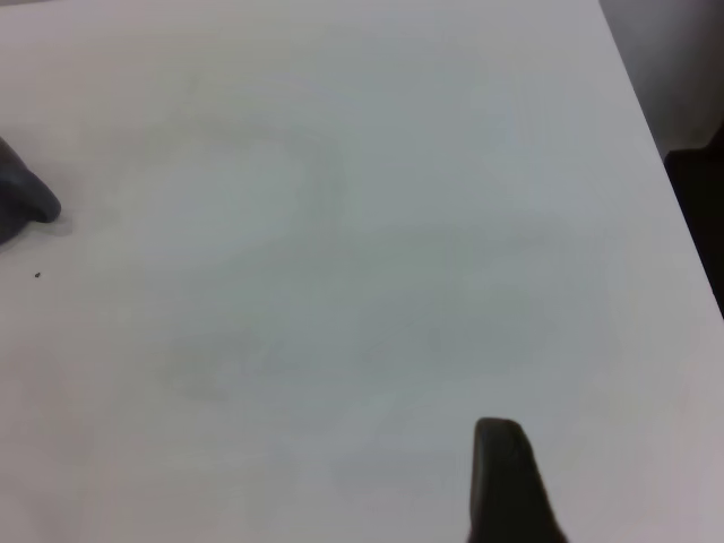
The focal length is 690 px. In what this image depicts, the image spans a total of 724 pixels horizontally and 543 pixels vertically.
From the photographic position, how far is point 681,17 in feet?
3.596

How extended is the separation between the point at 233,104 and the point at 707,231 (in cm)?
80.4

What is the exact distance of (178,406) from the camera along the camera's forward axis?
0.497 meters

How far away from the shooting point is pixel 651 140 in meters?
0.604

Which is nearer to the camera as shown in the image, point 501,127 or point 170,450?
point 170,450

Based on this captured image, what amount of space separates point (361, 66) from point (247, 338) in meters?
0.301

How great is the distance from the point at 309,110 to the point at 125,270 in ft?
0.729

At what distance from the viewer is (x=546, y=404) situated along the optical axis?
488 mm

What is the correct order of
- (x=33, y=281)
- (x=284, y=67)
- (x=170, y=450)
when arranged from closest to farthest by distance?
(x=170, y=450) < (x=33, y=281) < (x=284, y=67)

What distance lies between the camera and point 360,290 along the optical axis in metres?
0.540

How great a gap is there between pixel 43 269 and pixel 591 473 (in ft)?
1.455

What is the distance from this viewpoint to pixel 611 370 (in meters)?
0.499

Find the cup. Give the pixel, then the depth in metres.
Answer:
[23, 204], 0.563 metres

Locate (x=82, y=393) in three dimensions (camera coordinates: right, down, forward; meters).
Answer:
(-0.200, 0.085, 0.506)

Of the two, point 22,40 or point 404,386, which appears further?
point 22,40

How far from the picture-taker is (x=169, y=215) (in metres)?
0.584

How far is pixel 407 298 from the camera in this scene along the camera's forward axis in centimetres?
53.4

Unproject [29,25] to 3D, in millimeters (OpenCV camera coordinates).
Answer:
(-334, -259, 711)
